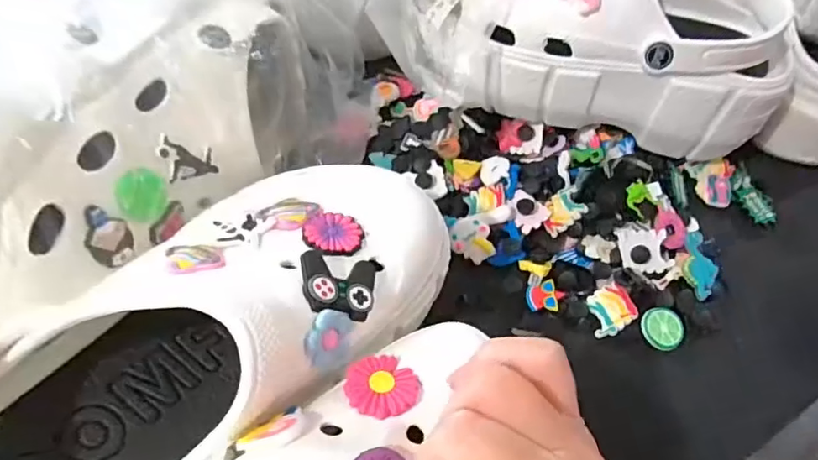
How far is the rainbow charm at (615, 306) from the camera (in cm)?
33.3
